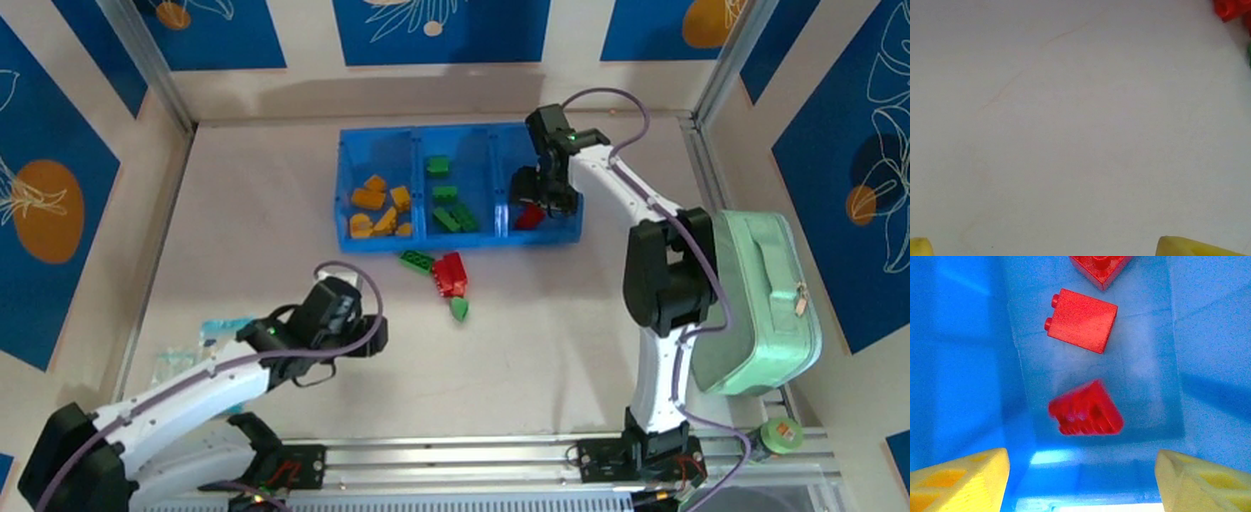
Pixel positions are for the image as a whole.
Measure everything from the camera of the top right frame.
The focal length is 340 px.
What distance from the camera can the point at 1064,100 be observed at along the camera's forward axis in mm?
168

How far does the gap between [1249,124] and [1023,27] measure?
138 mm

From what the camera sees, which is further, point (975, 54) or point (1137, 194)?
point (1137, 194)

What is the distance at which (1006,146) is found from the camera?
0.156 m

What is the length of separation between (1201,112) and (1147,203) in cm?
5.9

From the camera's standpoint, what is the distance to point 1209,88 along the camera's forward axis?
19.8 centimetres

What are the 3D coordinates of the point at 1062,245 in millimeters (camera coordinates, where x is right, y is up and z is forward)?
(-9, -55, 160)

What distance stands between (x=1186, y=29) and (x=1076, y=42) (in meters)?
0.066

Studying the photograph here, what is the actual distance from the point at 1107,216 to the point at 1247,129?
97 millimetres

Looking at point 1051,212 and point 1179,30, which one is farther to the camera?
point 1179,30

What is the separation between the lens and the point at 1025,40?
6.48 inches

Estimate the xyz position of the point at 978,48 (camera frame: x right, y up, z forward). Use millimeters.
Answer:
(-48, 38, 156)

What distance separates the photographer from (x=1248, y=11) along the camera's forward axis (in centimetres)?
20.3

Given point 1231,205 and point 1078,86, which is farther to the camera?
point 1231,205

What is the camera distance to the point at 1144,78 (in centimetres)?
18.5

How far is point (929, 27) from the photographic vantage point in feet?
0.490

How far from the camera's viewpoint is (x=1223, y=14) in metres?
0.199

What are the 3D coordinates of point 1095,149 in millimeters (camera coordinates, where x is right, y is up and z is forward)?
(7, -11, 171)

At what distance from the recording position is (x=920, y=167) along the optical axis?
0.465 ft

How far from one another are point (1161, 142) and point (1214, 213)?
48 mm
